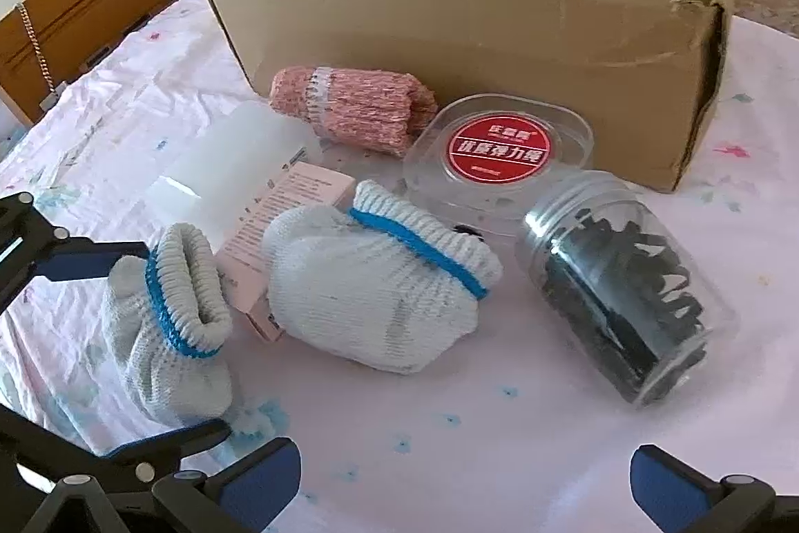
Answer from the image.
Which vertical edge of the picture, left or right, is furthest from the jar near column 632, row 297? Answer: Left
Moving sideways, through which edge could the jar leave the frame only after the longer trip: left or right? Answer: Left
